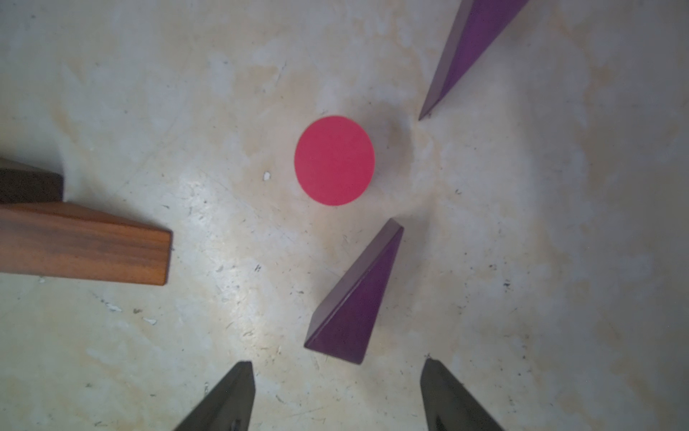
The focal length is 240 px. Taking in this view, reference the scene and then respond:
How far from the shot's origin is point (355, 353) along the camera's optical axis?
0.11 metres

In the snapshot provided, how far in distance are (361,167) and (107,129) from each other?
5.56 inches

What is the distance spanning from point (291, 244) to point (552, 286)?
139 mm

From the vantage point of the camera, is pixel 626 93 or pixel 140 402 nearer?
pixel 626 93

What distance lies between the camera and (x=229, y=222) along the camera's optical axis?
0.13 metres

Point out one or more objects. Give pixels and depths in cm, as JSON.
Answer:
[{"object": "purple wedge", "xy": [355, 295], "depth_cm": 10.5}, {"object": "pink cylinder", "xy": [334, 160], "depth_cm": 9.1}, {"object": "brown wedge", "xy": [86, 242], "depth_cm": 11.9}]

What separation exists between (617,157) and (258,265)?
0.612 ft

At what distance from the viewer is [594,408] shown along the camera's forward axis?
134 millimetres

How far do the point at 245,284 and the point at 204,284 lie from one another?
0.03 metres

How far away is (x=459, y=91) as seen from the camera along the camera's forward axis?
0.378 ft

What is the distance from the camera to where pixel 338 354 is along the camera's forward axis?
0.11 metres

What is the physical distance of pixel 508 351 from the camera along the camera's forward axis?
0.13 metres

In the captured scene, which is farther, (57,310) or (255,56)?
(57,310)

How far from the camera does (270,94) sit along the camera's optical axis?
121 millimetres

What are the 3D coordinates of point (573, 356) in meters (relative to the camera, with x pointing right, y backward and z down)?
(0.128, -0.131, 0.064)

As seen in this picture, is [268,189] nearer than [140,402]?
Yes

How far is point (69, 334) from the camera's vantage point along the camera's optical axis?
0.15 meters

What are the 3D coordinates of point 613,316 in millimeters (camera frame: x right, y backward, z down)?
(144, -126, 42)
